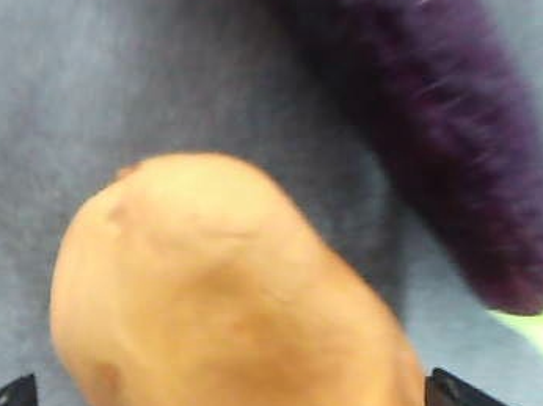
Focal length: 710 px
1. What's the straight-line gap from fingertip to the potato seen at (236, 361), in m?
0.007 m
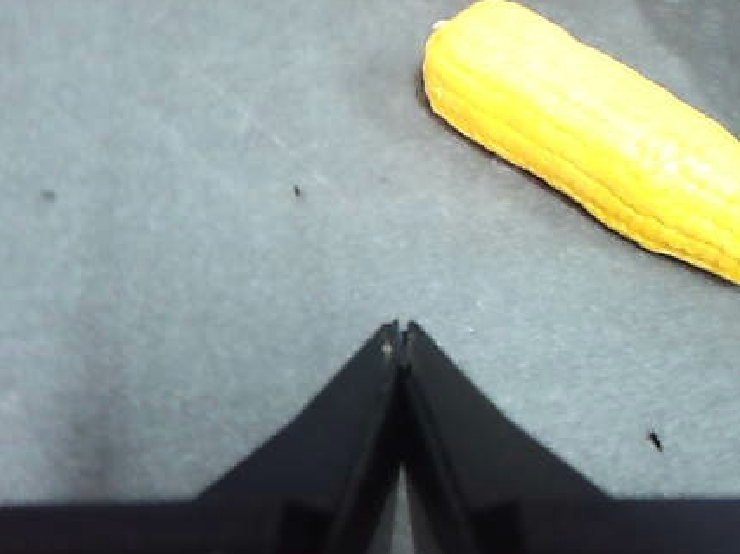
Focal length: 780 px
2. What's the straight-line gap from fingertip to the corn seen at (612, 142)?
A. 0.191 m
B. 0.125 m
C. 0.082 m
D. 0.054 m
B.
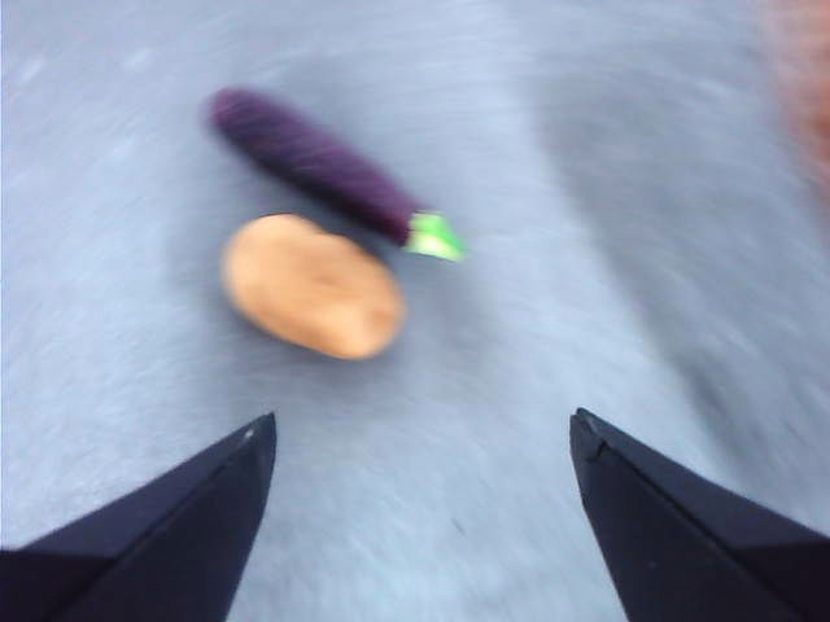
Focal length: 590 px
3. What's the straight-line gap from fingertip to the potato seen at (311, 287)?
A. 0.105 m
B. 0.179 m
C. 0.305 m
B.
